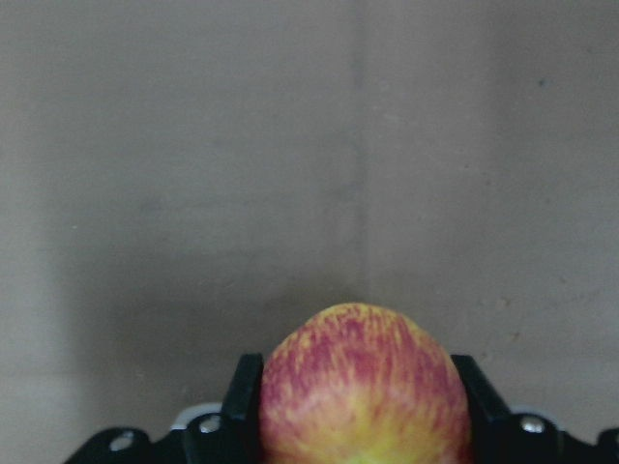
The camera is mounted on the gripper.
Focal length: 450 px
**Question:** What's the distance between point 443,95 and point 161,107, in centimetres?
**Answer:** 9.9 centimetres.

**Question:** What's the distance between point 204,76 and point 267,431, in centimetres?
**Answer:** 11.6 centimetres.

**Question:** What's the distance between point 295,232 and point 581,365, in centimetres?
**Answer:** 12.2 centimetres.

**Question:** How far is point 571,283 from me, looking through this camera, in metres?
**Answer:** 0.168 metres.

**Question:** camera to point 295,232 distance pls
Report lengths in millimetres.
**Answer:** 167 millimetres.

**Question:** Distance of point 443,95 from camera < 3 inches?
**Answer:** No.

